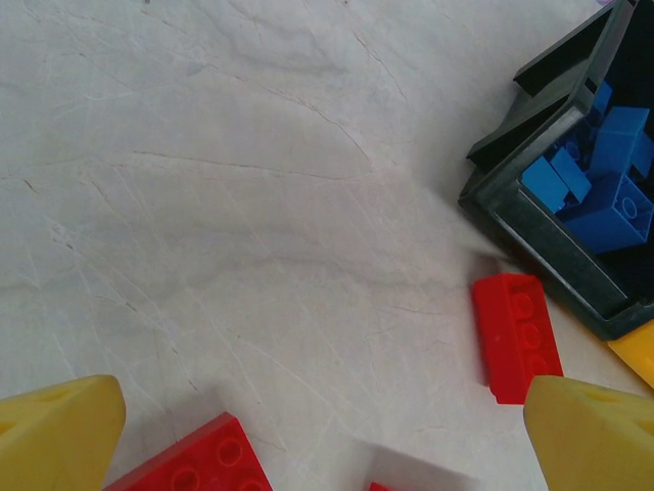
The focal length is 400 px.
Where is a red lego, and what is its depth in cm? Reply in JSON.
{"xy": [518, 345], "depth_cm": 19.6}
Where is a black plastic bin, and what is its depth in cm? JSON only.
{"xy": [607, 288], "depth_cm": 21.1}
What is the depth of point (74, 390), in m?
0.081
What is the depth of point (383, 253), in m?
0.210
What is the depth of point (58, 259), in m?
0.149
